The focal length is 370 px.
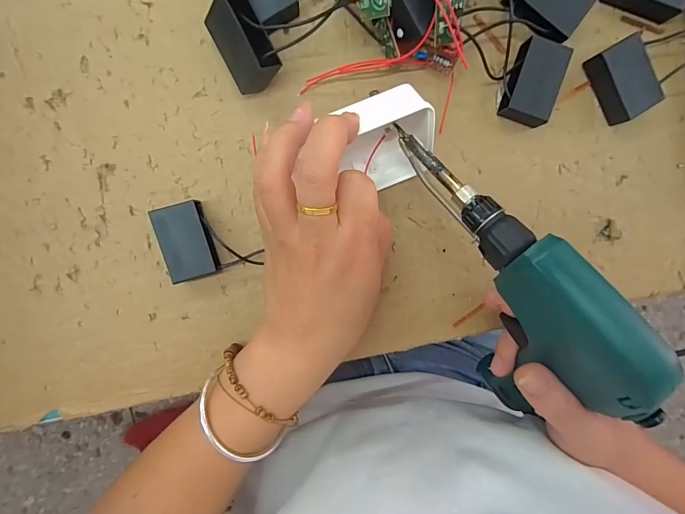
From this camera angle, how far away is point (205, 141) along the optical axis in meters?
0.239

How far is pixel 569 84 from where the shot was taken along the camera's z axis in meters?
0.254

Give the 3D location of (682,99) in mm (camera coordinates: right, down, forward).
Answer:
(238, -110, 258)

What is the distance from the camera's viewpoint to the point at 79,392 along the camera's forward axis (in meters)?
0.250

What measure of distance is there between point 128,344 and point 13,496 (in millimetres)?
1286

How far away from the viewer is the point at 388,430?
247 millimetres

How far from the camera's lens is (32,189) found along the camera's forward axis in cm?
23.4

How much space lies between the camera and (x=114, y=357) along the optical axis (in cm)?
24.9

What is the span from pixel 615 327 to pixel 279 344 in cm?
16.5

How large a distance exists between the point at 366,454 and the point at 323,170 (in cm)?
17.4

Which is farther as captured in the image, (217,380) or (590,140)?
(590,140)

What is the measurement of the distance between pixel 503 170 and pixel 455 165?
0.034m

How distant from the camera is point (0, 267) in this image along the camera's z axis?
0.778 feet

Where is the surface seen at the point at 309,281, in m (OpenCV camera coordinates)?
(-0.017, 0.012, 0.190)

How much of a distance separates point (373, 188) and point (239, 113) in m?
0.114

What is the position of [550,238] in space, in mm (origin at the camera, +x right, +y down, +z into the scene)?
(96, -8, 170)

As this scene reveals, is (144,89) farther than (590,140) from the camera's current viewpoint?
No

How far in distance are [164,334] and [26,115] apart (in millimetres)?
161

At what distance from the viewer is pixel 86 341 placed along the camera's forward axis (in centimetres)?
24.7

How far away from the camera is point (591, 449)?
19.6 cm
